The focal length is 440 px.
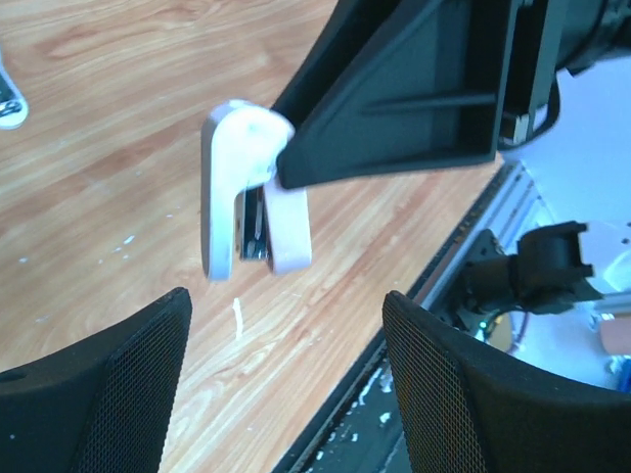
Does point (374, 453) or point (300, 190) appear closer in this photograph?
point (300, 190)

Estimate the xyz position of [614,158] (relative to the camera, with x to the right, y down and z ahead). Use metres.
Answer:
(0.448, -0.117, 0.689)

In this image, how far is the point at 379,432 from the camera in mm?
425

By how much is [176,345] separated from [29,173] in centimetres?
23.3

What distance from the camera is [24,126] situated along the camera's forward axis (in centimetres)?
29.0

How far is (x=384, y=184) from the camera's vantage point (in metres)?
0.52

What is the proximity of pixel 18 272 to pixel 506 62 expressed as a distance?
0.29 metres

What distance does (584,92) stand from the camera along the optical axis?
25.86 inches

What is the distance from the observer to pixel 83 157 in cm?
31.1

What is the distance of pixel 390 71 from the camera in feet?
0.49

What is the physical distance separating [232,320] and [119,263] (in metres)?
0.10

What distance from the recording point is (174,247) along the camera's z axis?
1.113ft

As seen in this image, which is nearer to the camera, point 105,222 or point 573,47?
point 573,47

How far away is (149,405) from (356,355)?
0.35 meters

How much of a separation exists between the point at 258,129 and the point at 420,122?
0.202 ft

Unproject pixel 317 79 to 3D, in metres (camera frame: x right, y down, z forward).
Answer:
(0.001, -0.060, 0.170)

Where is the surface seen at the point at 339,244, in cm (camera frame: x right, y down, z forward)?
(2.3, 0.8, 45.3)

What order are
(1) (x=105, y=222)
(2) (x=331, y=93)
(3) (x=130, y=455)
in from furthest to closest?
(1) (x=105, y=222) > (2) (x=331, y=93) > (3) (x=130, y=455)

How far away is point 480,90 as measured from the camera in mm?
161

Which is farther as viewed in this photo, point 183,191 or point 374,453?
point 374,453

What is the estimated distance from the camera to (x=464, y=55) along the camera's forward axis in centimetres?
16.0

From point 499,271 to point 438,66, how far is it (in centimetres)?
42.3

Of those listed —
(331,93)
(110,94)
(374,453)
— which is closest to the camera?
(331,93)
